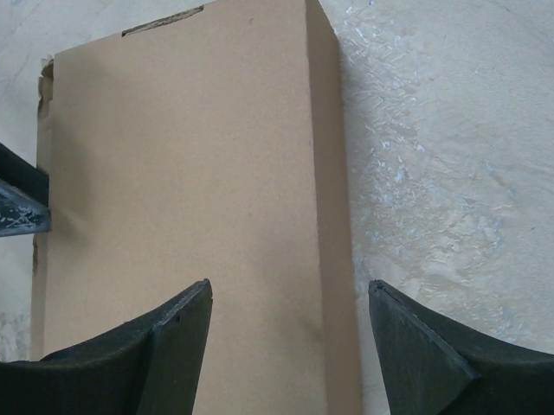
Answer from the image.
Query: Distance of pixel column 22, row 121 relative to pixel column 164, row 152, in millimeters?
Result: 244 millimeters
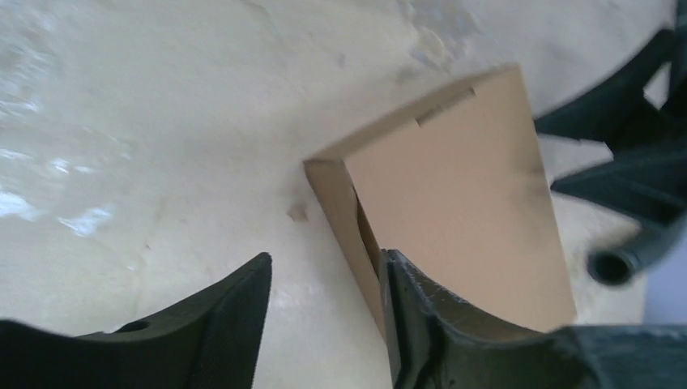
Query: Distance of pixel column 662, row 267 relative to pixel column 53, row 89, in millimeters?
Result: 863 millimeters
